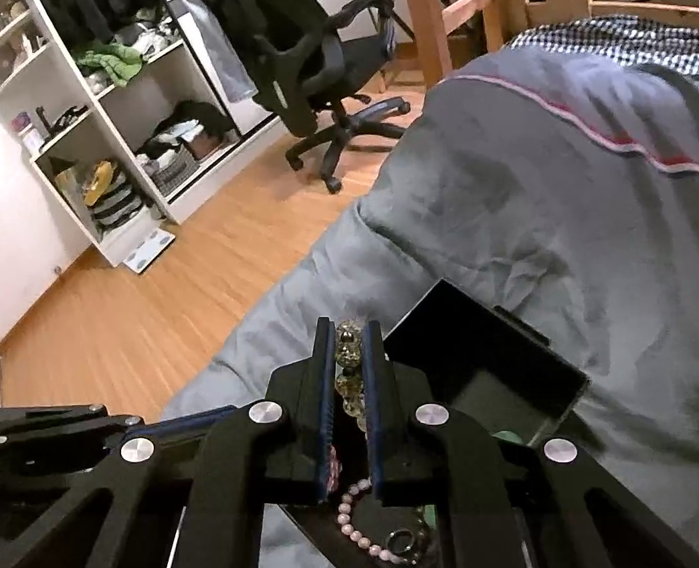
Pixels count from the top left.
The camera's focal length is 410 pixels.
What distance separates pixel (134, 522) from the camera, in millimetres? It's about 52 millimetres away.
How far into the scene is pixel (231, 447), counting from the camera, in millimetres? Close to 70 millimetres.
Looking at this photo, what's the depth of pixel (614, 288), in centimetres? The depth is 27.2 centimetres.
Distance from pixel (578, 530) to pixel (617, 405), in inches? It's about 9.2 inches.
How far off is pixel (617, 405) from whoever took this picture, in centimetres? Its depth is about 23.0 centimetres.
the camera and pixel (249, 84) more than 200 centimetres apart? no
